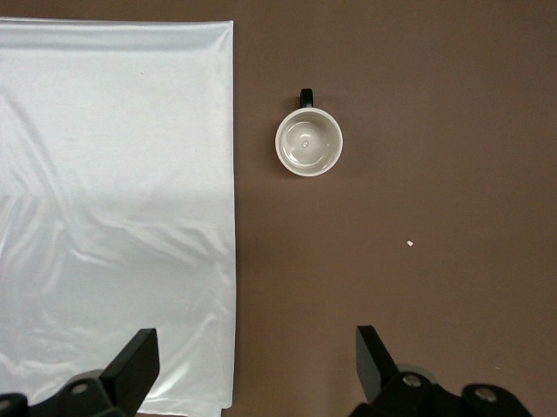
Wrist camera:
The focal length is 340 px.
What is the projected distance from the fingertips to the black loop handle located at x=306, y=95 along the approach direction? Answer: Roughly 36.8 centimeters.
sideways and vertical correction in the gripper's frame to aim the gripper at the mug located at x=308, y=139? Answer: Right by 6.0 centimeters; up by 12.9 centimeters.
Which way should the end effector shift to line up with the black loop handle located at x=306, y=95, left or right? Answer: Right.
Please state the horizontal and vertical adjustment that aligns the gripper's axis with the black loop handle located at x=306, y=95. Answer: Right by 5.4 centimeters; up by 19.2 centimeters.
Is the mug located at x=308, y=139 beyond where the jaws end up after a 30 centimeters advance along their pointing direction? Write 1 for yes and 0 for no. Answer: 1
